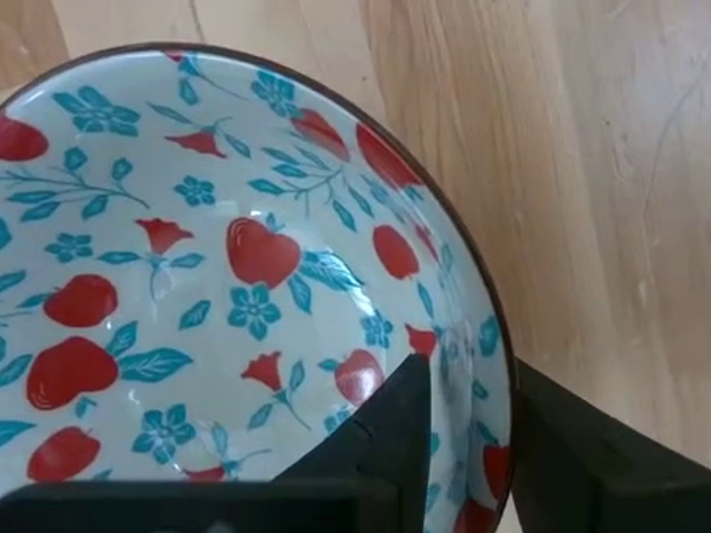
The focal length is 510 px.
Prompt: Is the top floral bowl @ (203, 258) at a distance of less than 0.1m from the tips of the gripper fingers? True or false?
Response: True

